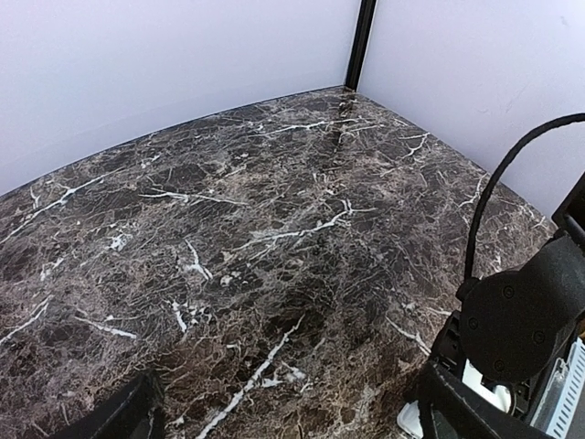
<question>Which sits closer to the camera, pixel x=429, y=309 or pixel x=526, y=70, in this frame?
Options: pixel x=429, y=309 | pixel x=526, y=70</question>
<answer>pixel x=429, y=309</answer>
<question>Ranking pixel x=74, y=120 and pixel x=470, y=53 by distance from the camera, which comes out farther?
Options: pixel x=470, y=53 | pixel x=74, y=120</question>
<answer>pixel x=470, y=53</answer>
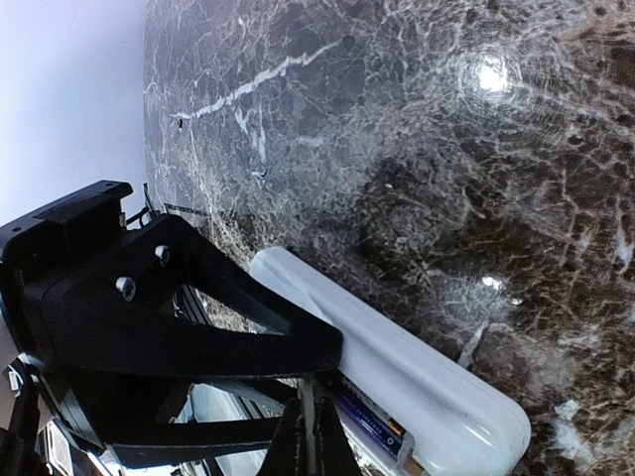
<question>Which sits closer to the camera, pixel x=258, y=28 or pixel x=100, y=424, in this frame?
Options: pixel x=258, y=28 | pixel x=100, y=424</question>
<answer>pixel x=100, y=424</answer>
<question>Ranking pixel x=219, y=187 and pixel x=261, y=339 by distance from the camera, which comes out farther?
Options: pixel x=219, y=187 | pixel x=261, y=339</question>
<answer>pixel x=219, y=187</answer>
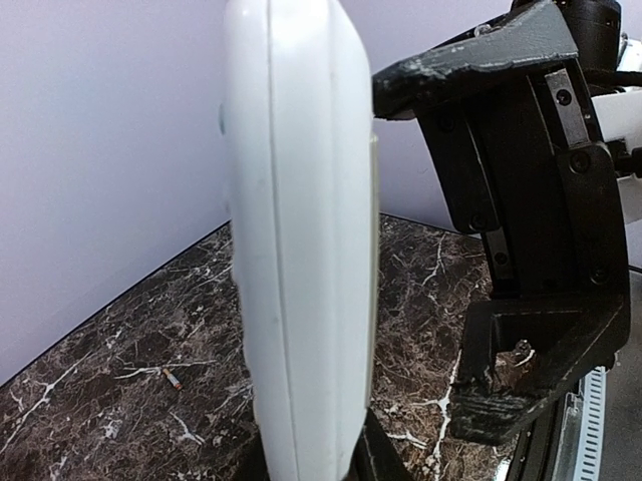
<question>Which sits closer to the camera, pixel x=112, y=44 or pixel x=507, y=88, in this frame?
Options: pixel x=112, y=44 | pixel x=507, y=88</question>
<answer>pixel x=507, y=88</answer>
<question>Ranking pixel x=536, y=120 and pixel x=379, y=458 by distance from the camera, which comes out farther?
Options: pixel x=379, y=458 | pixel x=536, y=120</question>
<answer>pixel x=536, y=120</answer>
